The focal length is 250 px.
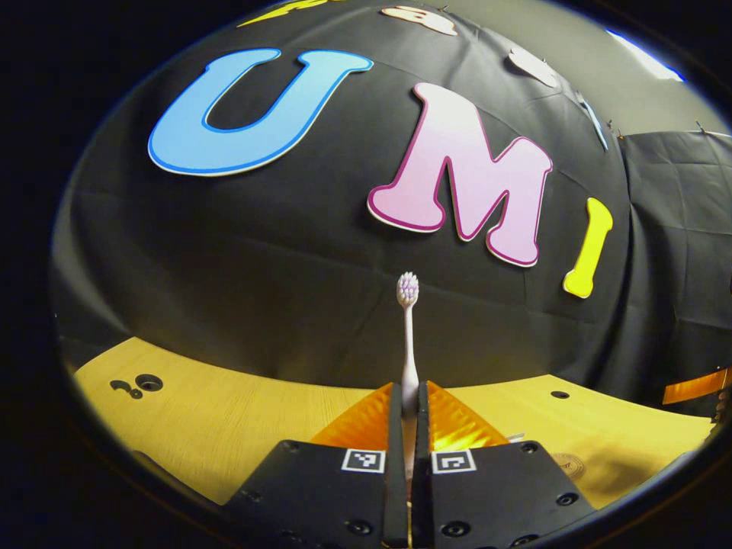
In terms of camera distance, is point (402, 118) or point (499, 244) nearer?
point (402, 118)

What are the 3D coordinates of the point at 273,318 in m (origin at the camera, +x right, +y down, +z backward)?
(-0.135, 0.069, -0.330)

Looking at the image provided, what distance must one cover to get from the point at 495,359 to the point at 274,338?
0.435m

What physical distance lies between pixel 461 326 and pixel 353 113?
431 mm

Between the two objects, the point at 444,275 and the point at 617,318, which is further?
the point at 617,318

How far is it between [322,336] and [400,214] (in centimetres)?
22.8

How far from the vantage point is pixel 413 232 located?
1.111 feet

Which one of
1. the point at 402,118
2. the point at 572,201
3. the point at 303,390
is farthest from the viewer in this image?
the point at 572,201

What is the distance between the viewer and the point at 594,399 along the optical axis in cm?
33.1

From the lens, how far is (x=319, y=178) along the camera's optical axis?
296mm

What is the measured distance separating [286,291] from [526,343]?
515 millimetres

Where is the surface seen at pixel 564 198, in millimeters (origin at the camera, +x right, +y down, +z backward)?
(448, -211, -403)

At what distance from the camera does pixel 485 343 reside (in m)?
0.419

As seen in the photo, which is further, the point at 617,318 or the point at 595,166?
the point at 617,318

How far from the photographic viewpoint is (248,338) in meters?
0.330

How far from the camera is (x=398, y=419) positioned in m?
0.090

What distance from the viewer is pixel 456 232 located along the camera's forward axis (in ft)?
1.159

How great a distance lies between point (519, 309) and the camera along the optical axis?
42.2 cm

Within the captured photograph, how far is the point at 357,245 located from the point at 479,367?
0.372m

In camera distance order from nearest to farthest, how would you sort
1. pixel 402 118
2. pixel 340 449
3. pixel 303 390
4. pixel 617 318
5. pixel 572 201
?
pixel 340 449 → pixel 402 118 → pixel 303 390 → pixel 572 201 → pixel 617 318

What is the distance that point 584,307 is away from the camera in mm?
489

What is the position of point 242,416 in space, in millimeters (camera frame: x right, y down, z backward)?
(-174, 202, -237)

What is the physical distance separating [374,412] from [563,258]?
57.3 cm
